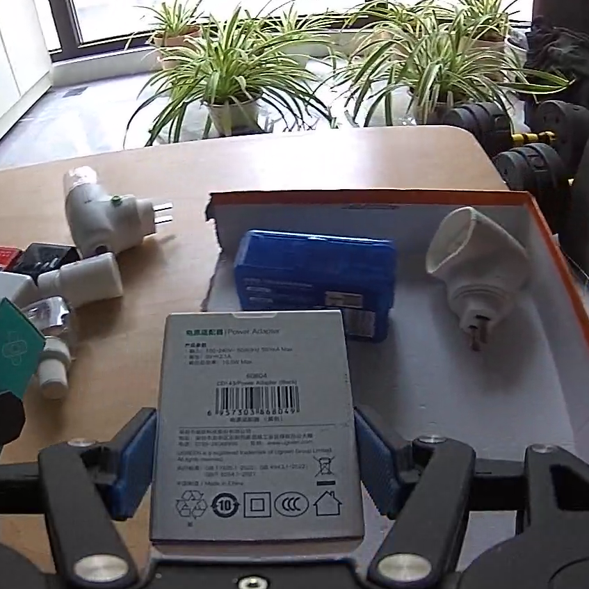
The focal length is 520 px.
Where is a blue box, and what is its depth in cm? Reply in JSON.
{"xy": [282, 272], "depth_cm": 27.2}
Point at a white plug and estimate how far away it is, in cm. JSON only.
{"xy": [475, 256], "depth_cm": 27.2}
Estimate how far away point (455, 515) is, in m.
0.07
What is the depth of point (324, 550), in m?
0.11
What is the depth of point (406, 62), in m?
1.01
